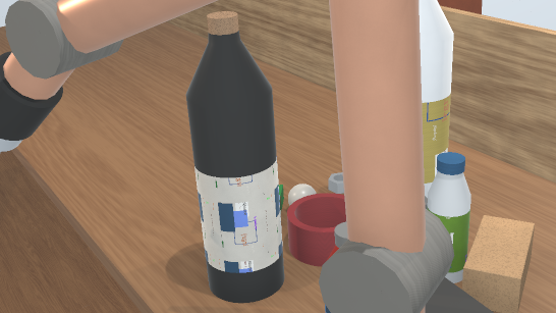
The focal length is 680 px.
Operator: Give me the depth of the box at x=499, y=263.
(a) 113 cm
(b) 71 cm
Robot: b
Operator: Find the distance between the point at x=352, y=251 and the point at x=381, y=137.
(a) 8 cm
(b) 12 cm
(c) 17 cm
(d) 25 cm
Robot: a
Operator: Please compute the straight-line distance between the point at x=106, y=288 and the box at x=499, y=263.
(a) 175 cm
(b) 368 cm
(c) 121 cm
(d) 254 cm
Robot: a
Operator: How far apart, point to point, are the point at x=253, y=251 and the bottle at x=235, y=166?
(a) 18 cm
(b) 10 cm
(c) 57 cm
(d) 32 cm
Robot: b
Operator: Measured from the camera, is the bottle at x=235, y=166 farther than the point at x=381, y=137?
(a) Yes
(b) No
Robot: a
Operator: I need the actual distance from the point at x=383, y=123 to the point at x=383, y=167, not the on-screen one. Roughly is fine.
Robot: 3 cm.
